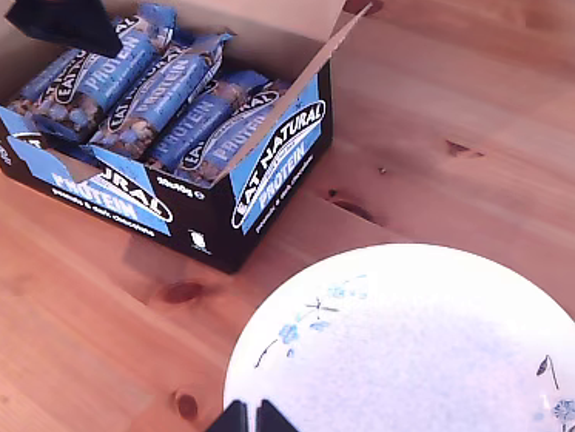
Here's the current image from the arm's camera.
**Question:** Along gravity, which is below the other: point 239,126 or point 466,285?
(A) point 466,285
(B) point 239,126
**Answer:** A

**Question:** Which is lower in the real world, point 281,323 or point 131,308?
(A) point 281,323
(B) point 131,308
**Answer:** B

